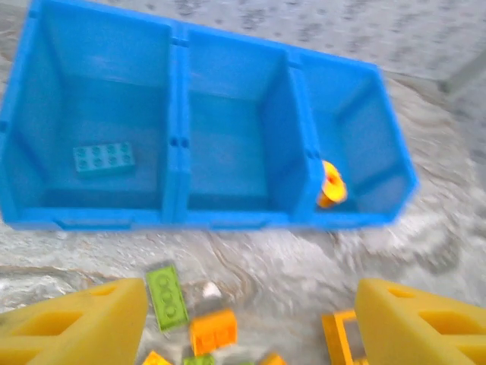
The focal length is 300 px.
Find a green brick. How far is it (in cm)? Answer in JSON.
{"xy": [168, 295], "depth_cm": 32.9}
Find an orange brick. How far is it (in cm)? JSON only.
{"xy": [213, 331], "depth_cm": 31.0}
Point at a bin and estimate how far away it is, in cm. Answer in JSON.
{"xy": [175, 137], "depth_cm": 29.4}
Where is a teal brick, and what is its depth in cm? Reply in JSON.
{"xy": [103, 159], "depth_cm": 35.2}
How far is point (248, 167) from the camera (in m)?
0.437
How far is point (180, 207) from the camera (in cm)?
30.6
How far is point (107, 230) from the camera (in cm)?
32.0
